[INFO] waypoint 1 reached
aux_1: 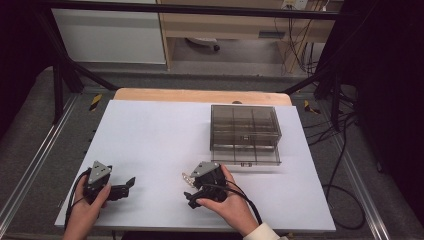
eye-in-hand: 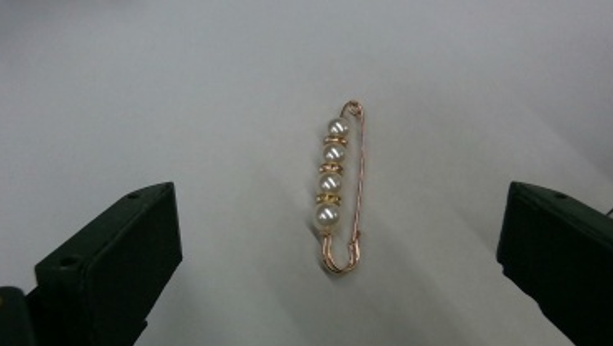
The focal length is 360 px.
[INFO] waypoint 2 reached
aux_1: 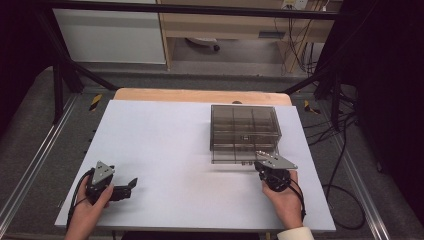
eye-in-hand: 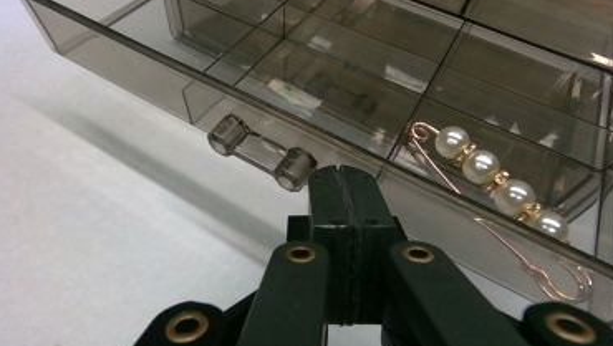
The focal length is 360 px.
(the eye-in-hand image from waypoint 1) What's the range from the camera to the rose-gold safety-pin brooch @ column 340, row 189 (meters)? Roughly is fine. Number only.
0.15
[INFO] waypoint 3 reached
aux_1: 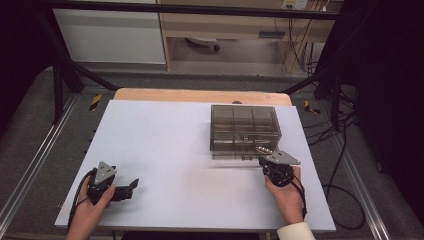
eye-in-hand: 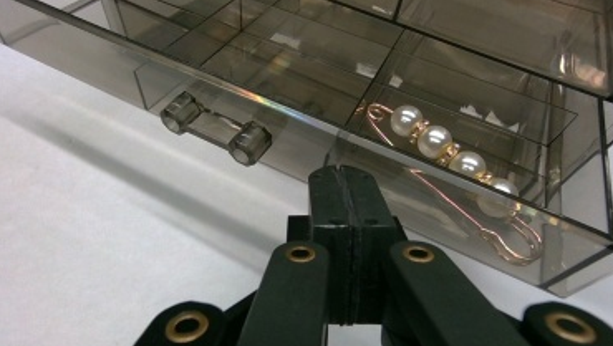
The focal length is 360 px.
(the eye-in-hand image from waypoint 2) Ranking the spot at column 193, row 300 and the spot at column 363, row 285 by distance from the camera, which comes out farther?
spot at column 193, row 300
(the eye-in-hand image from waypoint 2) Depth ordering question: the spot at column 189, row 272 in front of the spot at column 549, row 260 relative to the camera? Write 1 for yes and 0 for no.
0
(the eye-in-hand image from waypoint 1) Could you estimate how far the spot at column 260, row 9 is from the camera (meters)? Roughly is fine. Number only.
0.19
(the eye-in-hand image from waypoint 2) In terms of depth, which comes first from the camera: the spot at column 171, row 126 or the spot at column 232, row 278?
spot at column 232, row 278
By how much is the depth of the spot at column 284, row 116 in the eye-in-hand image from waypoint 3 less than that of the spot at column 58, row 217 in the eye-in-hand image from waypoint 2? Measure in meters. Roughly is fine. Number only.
0.05
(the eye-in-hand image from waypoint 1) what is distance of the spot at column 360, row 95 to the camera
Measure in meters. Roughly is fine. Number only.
0.17
